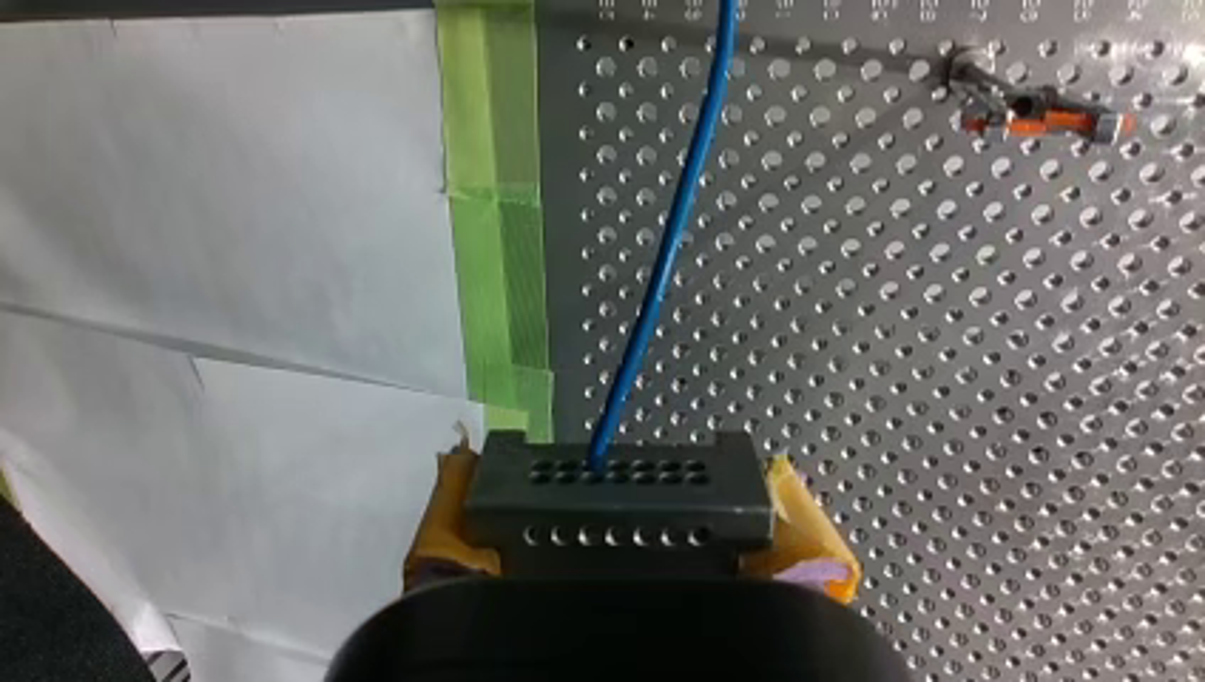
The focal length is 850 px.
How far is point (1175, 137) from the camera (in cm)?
36.0
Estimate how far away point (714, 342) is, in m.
0.445
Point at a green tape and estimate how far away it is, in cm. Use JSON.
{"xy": [507, 248], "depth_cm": 45.1}
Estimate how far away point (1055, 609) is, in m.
0.460
